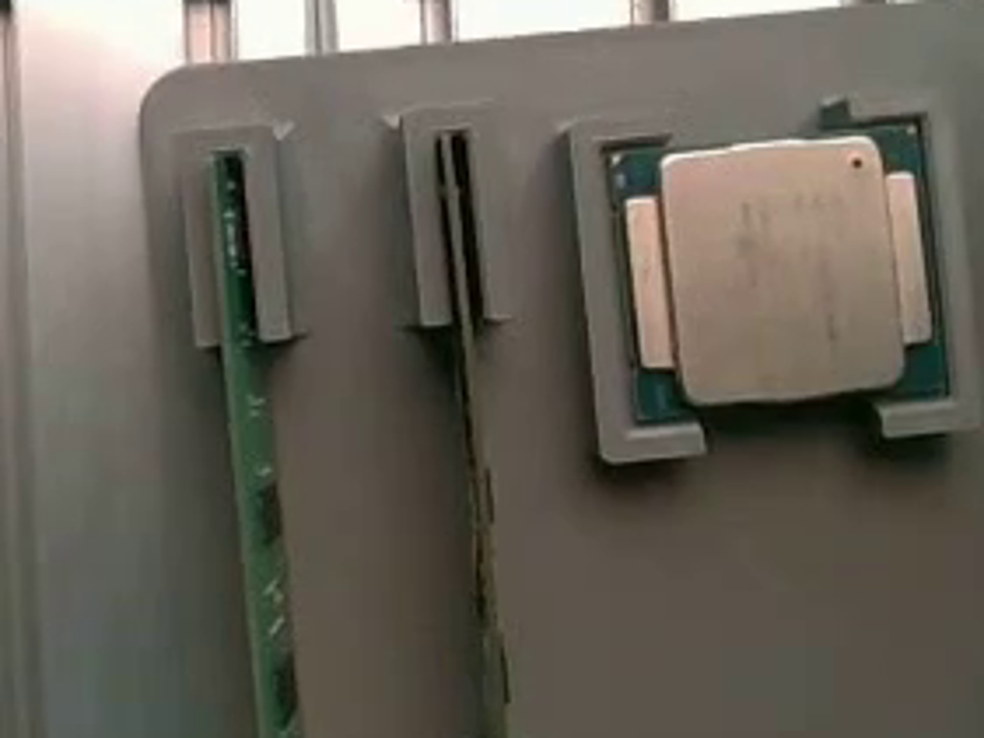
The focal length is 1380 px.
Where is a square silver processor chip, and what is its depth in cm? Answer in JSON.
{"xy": [775, 229], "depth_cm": 22.8}
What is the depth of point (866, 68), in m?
0.24
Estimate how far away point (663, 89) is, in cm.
24.4
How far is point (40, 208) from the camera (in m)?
0.25
